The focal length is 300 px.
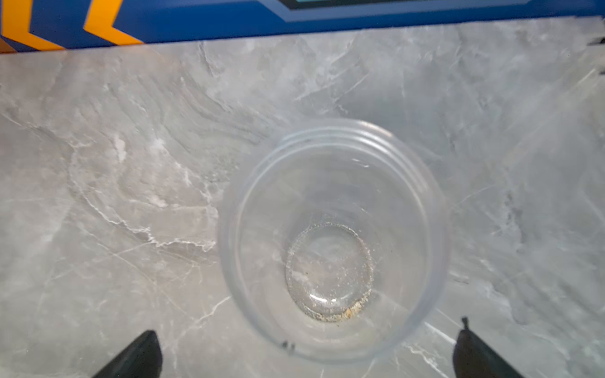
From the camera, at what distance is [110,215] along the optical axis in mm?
228

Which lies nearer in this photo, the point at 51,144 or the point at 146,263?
the point at 146,263

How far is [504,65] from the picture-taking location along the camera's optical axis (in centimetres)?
23.7

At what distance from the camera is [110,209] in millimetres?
229

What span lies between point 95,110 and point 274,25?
0.564 feet

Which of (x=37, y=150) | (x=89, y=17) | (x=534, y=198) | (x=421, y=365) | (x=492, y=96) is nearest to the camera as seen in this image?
(x=421, y=365)

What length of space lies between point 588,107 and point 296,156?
221mm

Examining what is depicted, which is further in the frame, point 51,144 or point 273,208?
point 51,144

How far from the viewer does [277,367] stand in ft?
0.62

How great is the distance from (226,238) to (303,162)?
0.07 m

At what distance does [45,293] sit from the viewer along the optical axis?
21.4cm

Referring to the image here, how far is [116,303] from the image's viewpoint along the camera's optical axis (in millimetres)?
208

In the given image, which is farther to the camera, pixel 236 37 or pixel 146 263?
pixel 236 37

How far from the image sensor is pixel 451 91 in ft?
0.77

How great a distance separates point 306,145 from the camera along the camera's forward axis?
9.11 inches

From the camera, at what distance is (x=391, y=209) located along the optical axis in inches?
8.30

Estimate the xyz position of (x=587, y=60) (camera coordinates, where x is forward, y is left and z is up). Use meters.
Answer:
(0.232, -0.225, 0.095)

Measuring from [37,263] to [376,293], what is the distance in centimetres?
23.7

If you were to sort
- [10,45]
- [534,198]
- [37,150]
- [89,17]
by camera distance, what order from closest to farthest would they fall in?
[534,198]
[37,150]
[89,17]
[10,45]

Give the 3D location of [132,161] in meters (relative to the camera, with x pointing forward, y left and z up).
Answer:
(0.240, 0.133, 0.020)

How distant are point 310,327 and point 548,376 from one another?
13.6cm

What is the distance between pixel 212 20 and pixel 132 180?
0.15m

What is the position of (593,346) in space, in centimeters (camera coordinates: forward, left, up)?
(17.7, -16.7, -8.4)
